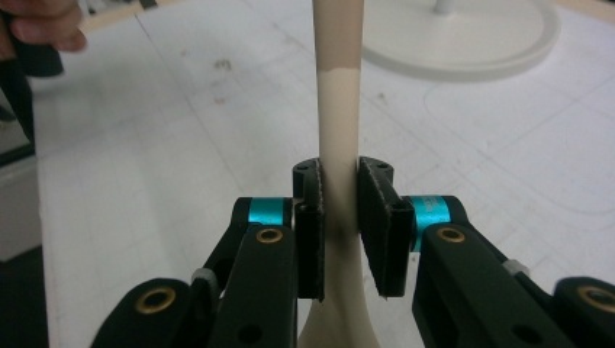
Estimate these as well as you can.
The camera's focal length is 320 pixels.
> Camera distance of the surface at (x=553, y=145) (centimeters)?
~21.6 centimeters.
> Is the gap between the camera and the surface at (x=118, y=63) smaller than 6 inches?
No.
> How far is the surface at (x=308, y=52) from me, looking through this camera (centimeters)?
~31.1 centimeters.
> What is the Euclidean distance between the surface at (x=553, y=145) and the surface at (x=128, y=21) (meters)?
~0.462 meters.
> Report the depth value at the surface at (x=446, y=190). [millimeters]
~200 millimeters.
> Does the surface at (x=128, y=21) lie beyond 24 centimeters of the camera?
Yes.
